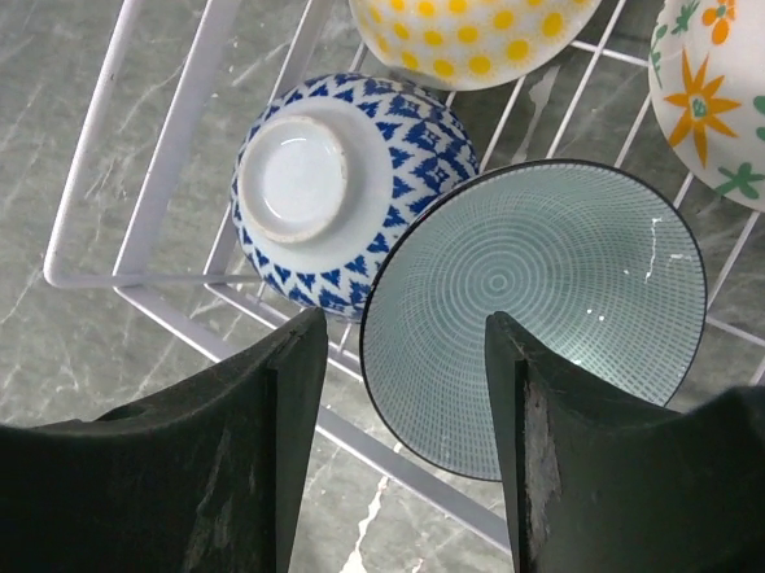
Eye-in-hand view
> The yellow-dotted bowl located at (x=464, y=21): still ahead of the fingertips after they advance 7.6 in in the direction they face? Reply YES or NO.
NO
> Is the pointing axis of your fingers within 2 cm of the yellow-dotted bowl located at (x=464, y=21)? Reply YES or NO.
NO
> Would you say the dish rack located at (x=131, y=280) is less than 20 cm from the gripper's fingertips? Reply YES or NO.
YES
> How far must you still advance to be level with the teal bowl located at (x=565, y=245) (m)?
It's 0.032 m.
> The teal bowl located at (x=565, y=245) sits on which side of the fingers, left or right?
The answer is right.
